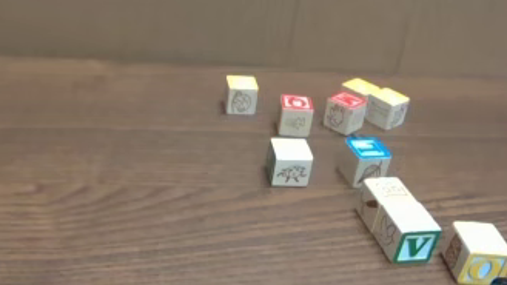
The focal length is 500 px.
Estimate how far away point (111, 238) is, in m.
0.343
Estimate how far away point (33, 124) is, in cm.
46.3
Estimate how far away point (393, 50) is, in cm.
63.0
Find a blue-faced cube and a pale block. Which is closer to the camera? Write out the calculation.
Blue-faced cube: at (364, 156), depth ≈ 40.5 cm
Pale block: at (476, 253), depth ≈ 31.8 cm
Depths: 31.8 < 40.5
Closer: pale block
